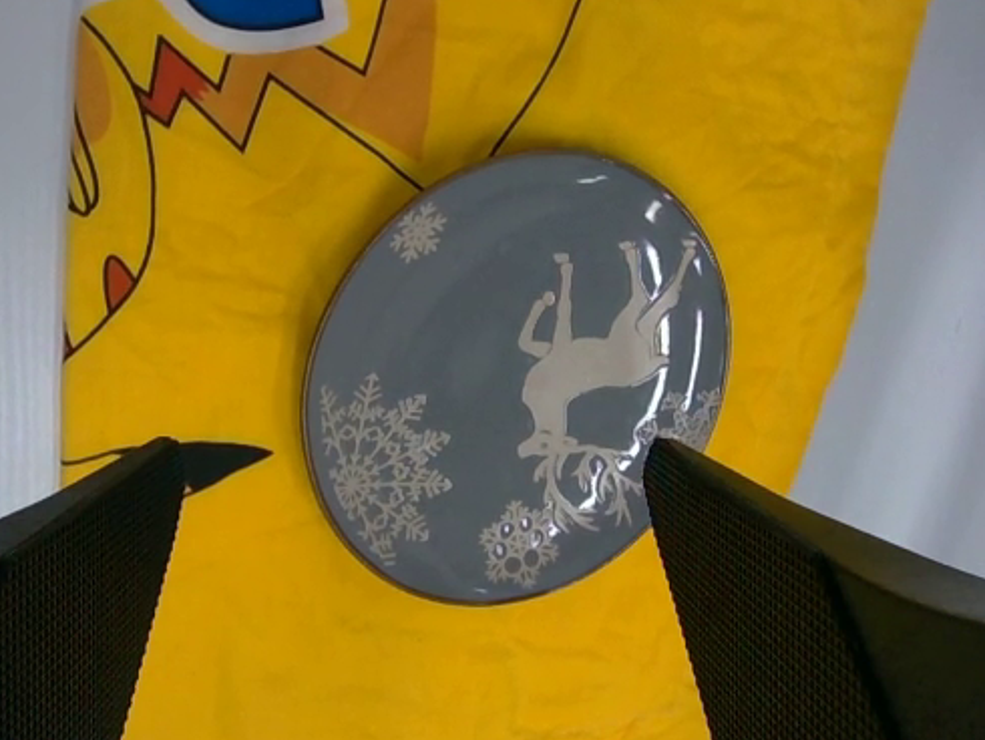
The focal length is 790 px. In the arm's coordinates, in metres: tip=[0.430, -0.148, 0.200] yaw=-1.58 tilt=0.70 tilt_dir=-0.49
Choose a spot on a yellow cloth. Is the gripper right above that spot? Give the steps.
Yellow cloth: at (730, 55)
Spot straight below the gripper: (249, 292)
Error right in the picture ≈ 0.220 m
Error up in the picture ≈ 0.096 m
Picture right, in the arm's axes = (cos(yaw), sin(yaw)) = (cos(-1.58), sin(-1.58)) = (-0.009, -1.000)
Picture up, in the arm's axes = (-sin(yaw), cos(yaw)) = (1.000, -0.009)
Move = error right × picture right + error up × picture up = 0.220 × (-0.009, -1.000) + 0.096 × (1.000, -0.009) = (0.094, -0.221) m
Target = tip + move = (0.430, -0.148) + (0.094, -0.221) = (0.524, -0.369) m
Length of the move = √(0.094² + (-0.221)²) = 0.240 m
Lined up (within 0.02 m)? 0.240 ≥ 0.02, so no
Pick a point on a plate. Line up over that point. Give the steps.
Plate: at (529, 326)
Spot straight below the gripper: (249, 292)
Error right in the picture ≈ 0.123 m
Error up in the picture ≈ -0.023 m
Picture right, in the arm's axes = (cos(yaw), sin(yaw)) = (cos(-1.58), sin(-1.58)) = (-0.009, -1.000)
Picture up, in the arm's axes = (-sin(yaw), cos(yaw)) = (1.000, -0.009)
Move = error right × picture right + error up × picture up = 0.123 × (-0.009, -1.000) + (-0.023) × (1.000, -0.009) = (-0.024, -0.123) m
Target = tip + move = (0.430, -0.148) + (-0.024, -0.123) = (0.406, -0.271) m
Length of the move = √((-0.024)² + (-0.123)²) = 0.125 m
Lined up already (within 0.02 m)? 0.125 ≥ 0.02, so no
